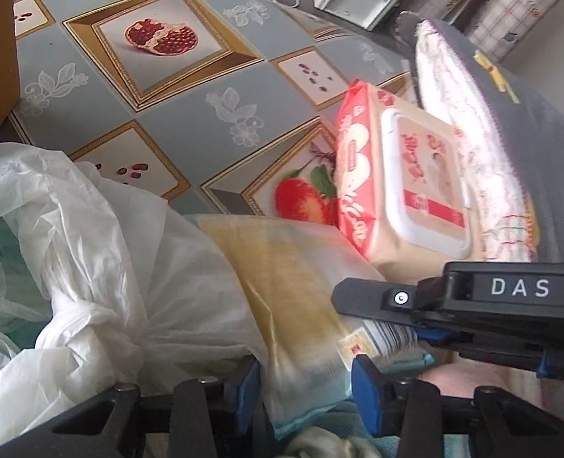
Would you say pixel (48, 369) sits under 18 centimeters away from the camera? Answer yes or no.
yes

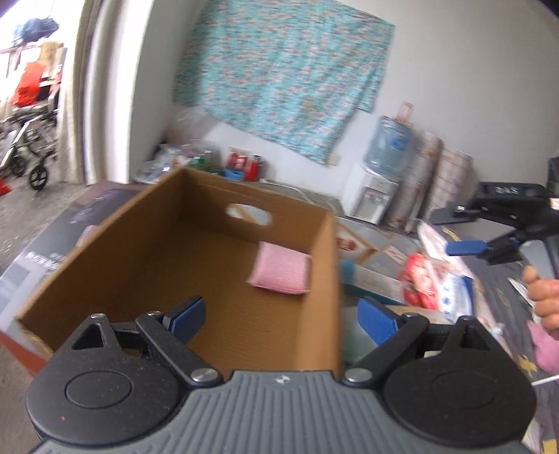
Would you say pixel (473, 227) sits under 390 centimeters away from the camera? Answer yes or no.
yes

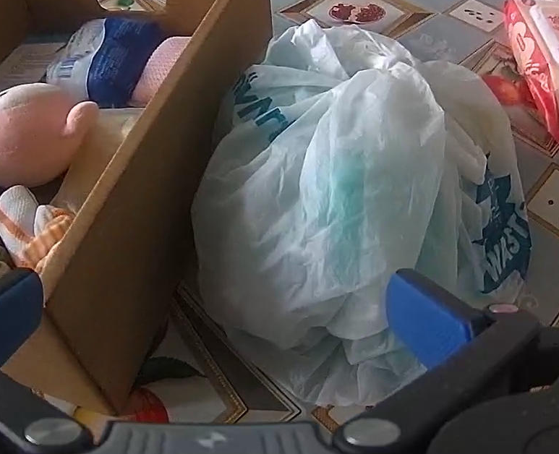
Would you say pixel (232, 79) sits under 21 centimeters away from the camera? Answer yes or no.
no

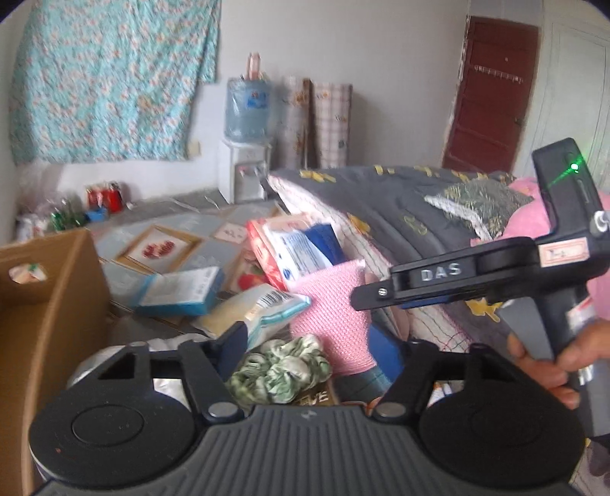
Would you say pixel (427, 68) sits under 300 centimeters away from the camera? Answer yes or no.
yes

